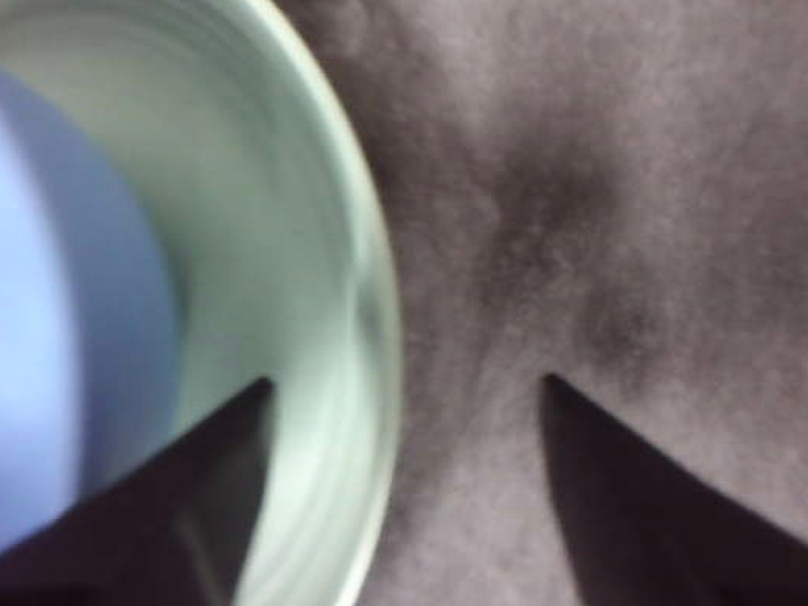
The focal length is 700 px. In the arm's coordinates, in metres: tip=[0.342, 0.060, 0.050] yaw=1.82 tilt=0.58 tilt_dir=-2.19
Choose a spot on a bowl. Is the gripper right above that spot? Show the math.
Bowl: pixel (3, 327)
Where the gripper would land: (450, 381)
Offset right in the image ≈ -0.112 m
Offset up in the image ≈ 0.008 m
Image right, in the arm's axes = (cos(yaw), sin(yaw)) = (cos(1.82), sin(1.82)) = (-0.247, 0.969)
Image up, in the arm's axes = (-sin(yaw), cos(yaw)) = (-0.969, -0.247)
Move = offset right × image right + offset up × image up = -0.112 × (-0.247, 0.969) + 0.008 × (-0.969, -0.247) = (0.020, -0.111) m
Goal = tip + move = (0.342, 0.060) + (0.020, -0.111) = (0.362, -0.051) m
Distance to move = √(0.020² + (-0.111)²) = 0.113 m
Lined up (within 0.02 m)? 0.113 ≥ 0.02, so no
